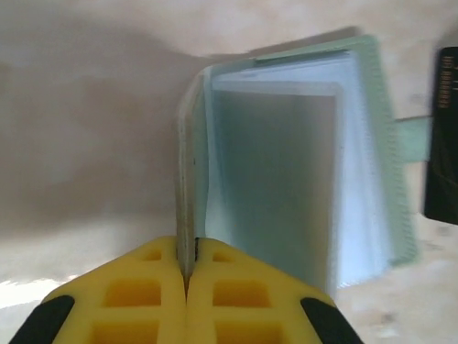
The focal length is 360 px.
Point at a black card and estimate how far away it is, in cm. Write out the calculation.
Position in the image: (453, 199)
Edges: (453, 48), (453, 223)
Span in the image = 223 - 48 = 175 px
True span: about 8.5 cm
Distance = focal length * true span / span in the image = 360 * 8.5 / 175 = 17.5 cm
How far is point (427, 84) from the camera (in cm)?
17.9
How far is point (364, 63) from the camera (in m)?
0.166
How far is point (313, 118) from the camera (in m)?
0.142
